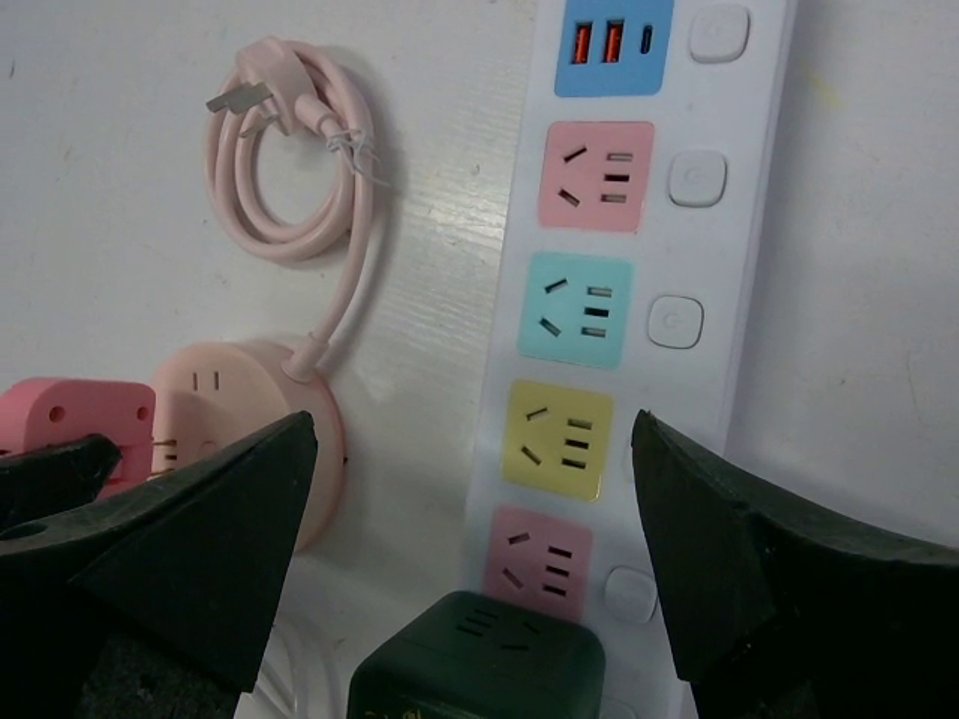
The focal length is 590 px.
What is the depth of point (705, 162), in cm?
16.9
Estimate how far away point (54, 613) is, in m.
0.063
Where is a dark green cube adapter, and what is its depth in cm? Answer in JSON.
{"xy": [477, 658], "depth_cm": 15.5}
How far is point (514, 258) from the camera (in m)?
0.194
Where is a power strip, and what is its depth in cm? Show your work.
Location: (637, 201)
Opposite edges: (493, 330), (738, 365)
Apparent size = √((738 - 493)² + (365 - 330)²) = 247 px
True size ≈ 7.6 cm
Distance = focal length × true size / apparent size = 590 × 7.6 / 247 = 18.2 cm
